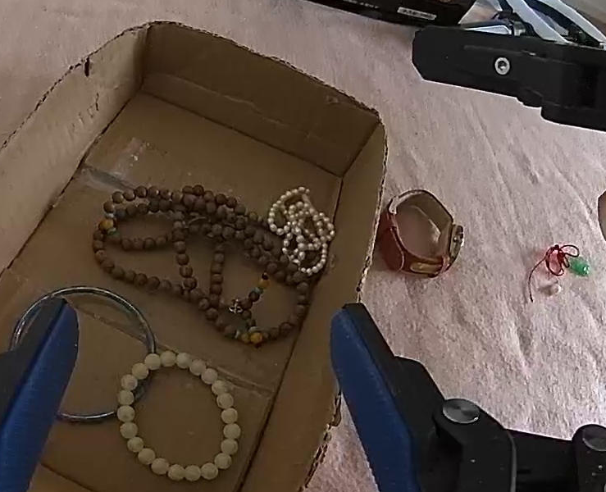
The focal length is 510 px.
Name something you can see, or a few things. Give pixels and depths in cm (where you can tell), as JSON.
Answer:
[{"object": "open cardboard box", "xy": [372, 164], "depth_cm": 28.9}, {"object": "red-strapped watch", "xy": [419, 231], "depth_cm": 34.7}, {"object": "brown bead necklace", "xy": [200, 252]}, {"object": "green charm", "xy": [562, 261], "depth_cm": 37.9}, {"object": "metal bangle", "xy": [108, 297]}, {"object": "white pearl necklace", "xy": [301, 231]}]

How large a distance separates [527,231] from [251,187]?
0.23 m

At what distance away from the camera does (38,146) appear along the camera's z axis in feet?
0.74

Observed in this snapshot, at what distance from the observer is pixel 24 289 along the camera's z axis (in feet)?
0.74

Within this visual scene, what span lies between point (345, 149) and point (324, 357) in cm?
14.9

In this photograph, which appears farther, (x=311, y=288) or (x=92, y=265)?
(x=311, y=288)

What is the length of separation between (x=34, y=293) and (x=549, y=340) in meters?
0.34

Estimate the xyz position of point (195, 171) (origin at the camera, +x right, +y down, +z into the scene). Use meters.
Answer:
(-0.065, -0.045, 0.300)

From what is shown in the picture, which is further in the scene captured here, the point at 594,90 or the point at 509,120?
the point at 509,120

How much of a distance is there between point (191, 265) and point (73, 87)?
117 mm

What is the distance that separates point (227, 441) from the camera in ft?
0.73

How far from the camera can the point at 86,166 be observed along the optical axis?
274 millimetres

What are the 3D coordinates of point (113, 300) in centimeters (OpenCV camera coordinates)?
(-9.5, 2.9, 24.3)

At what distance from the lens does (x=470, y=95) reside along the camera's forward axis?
1.535ft

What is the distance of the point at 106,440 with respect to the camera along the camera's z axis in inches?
8.16

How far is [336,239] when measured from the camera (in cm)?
29.4

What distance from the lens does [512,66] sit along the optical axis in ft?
0.42

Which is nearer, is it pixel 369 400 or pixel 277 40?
pixel 369 400
